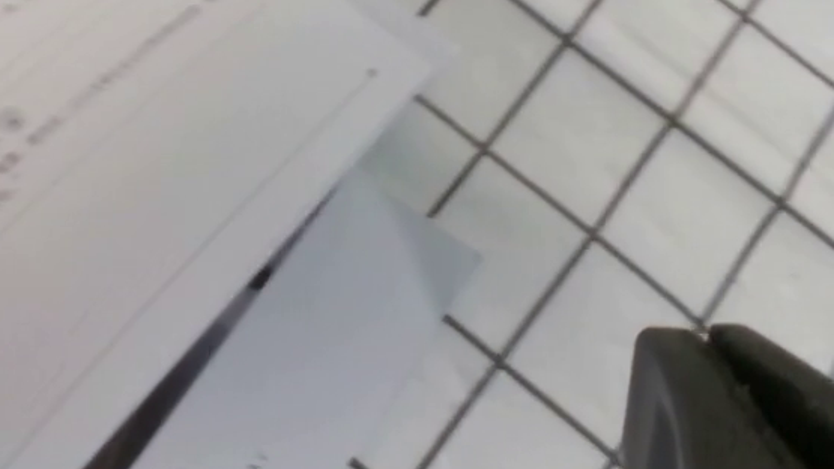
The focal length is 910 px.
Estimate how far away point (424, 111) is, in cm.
29.7
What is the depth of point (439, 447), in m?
0.269
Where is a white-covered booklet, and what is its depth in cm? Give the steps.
Pixel: (325, 379)
Opposite edges: (227, 339), (364, 439)
Span in pixels = sqrt((364 - 227)^2 + (439 - 339)^2) = 170 px
Real span: about 4.9 cm
Distance = focal length * real span / span in pixels = 910 * 4.9 / 170 = 26.2 cm
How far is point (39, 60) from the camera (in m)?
0.262
